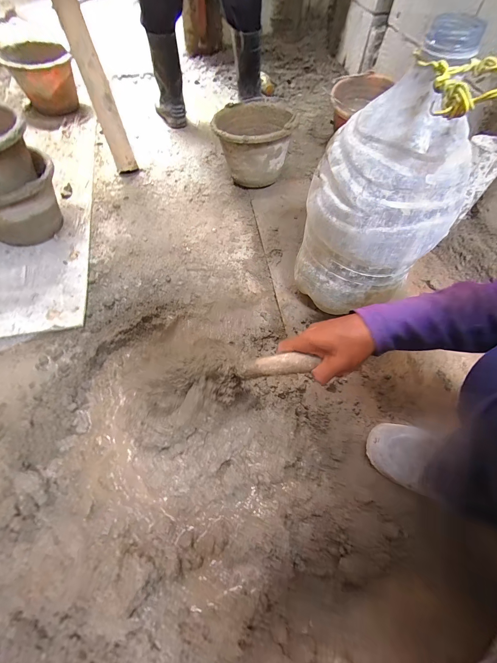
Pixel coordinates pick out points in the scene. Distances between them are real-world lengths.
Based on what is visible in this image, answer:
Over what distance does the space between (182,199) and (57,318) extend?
0.484 metres

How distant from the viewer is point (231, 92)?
110.8 cm

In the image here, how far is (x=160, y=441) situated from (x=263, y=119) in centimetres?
89.2

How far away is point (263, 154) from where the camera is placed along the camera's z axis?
729mm

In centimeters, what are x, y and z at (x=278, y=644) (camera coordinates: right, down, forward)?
(4.1, 42.5, 38.8)

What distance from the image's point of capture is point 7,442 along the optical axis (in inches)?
19.74

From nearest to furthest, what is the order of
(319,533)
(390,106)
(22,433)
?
(390,106) < (319,533) < (22,433)

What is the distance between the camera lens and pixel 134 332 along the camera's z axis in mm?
542

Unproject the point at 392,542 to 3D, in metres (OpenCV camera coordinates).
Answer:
(0.228, 0.333, 0.444)

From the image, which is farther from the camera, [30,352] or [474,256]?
[474,256]

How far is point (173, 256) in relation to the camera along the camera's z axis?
0.726 metres

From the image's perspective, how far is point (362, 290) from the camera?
1.665ft

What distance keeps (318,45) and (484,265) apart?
115.8 centimetres

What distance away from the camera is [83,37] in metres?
0.659

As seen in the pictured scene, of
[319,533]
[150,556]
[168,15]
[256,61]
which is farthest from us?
[256,61]

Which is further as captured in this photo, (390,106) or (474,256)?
(474,256)

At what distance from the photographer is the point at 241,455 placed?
440mm

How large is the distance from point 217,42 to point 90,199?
1136 mm

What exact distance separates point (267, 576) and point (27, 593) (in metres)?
0.341

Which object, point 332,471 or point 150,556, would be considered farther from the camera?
point 332,471

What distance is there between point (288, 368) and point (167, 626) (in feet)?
1.172

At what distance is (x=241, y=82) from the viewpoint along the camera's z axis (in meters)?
0.992

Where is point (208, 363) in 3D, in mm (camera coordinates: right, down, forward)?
(-55, 43, 384)
